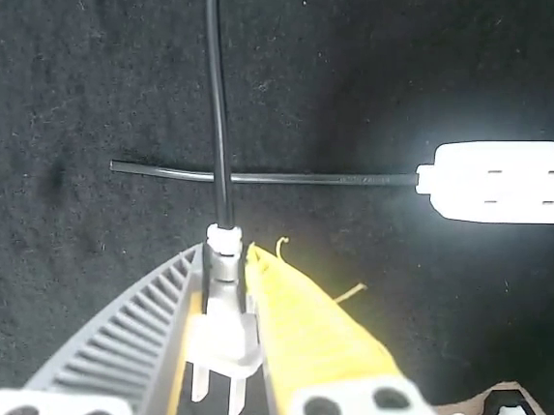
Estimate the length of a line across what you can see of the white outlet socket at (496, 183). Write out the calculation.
Actual span ≈ 3.4 cm
Opposite edges: (496, 141), (496, 222)
Span in the image = 222 − 141 = 81 px
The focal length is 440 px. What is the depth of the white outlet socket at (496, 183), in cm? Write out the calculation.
Distance = focal length × actual span ÷ span in the image = 440 × 3.4 ÷ 81 = 18.5 cm
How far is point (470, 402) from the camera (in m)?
0.215
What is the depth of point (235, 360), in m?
0.129
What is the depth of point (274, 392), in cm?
8.3
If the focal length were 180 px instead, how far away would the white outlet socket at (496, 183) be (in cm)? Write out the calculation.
Distance = focal length × actual span ÷ span in the image = 180 × 3.4 ÷ 81 = 7.6 cm
